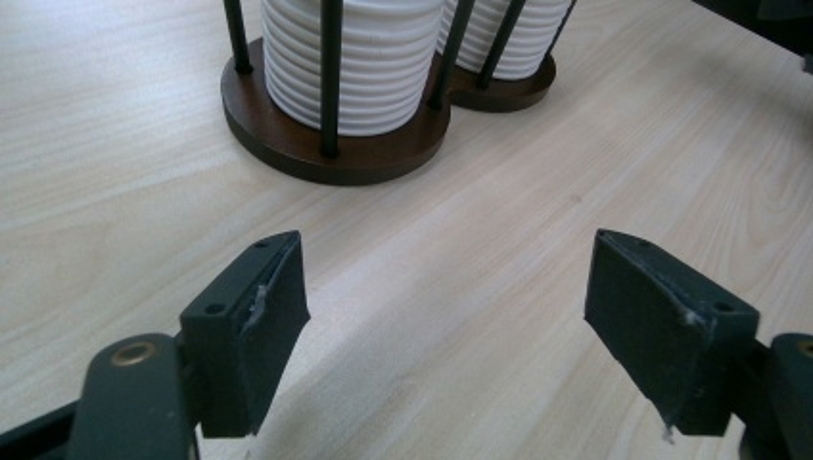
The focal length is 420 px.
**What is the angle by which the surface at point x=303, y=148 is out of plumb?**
88°.

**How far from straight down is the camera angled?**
39°.

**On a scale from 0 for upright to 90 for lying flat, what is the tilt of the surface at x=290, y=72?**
3°.

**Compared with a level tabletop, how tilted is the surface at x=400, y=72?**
89°.

